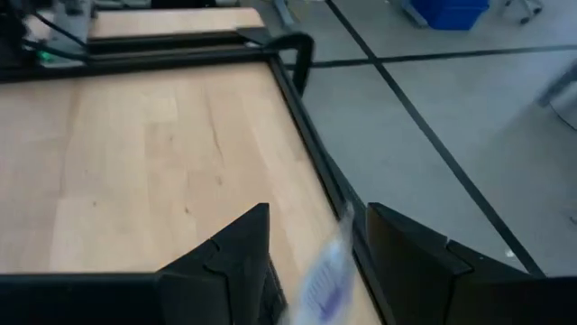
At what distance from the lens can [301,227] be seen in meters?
0.328

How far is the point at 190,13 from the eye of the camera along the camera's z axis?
1.708 ft

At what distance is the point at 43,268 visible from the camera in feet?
0.879

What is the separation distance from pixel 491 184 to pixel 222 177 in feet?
5.169

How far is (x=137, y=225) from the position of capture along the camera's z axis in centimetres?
30.3

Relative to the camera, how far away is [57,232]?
288 millimetres

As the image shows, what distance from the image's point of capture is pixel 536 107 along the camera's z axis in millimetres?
1906

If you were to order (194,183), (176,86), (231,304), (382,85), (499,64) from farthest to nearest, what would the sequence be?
(499,64)
(382,85)
(176,86)
(194,183)
(231,304)

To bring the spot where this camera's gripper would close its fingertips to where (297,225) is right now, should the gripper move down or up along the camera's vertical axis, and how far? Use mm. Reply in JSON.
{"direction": "down", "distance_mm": 50}

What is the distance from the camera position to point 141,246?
0.956 ft

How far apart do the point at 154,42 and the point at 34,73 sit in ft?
0.528

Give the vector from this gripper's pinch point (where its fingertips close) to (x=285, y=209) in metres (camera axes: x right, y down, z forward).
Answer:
(-0.016, 0.034, 0.229)

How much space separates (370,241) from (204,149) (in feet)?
1.005

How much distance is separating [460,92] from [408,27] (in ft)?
2.468

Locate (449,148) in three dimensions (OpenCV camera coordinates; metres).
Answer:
(0.866, -0.085, 1.572)

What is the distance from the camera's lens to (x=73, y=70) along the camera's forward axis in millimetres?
404

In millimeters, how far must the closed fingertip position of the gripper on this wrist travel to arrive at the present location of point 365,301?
225

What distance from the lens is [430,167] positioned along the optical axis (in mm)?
1466

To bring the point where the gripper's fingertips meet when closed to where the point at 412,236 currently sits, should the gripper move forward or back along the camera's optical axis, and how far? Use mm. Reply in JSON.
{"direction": "back", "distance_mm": 34}

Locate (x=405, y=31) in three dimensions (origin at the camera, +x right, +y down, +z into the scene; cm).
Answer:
(89.8, -103.5, 225.3)

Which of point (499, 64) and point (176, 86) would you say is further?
point (499, 64)

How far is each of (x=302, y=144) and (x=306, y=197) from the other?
3.18 inches

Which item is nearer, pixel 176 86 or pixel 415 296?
pixel 415 296

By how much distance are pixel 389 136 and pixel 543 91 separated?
1.395 metres

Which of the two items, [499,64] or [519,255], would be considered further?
[499,64]

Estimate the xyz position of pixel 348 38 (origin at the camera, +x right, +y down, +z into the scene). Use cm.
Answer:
(41.7, -89.5, 206.7)

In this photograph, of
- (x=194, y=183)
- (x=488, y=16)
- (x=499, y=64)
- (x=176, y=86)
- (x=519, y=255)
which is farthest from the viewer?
(x=488, y=16)
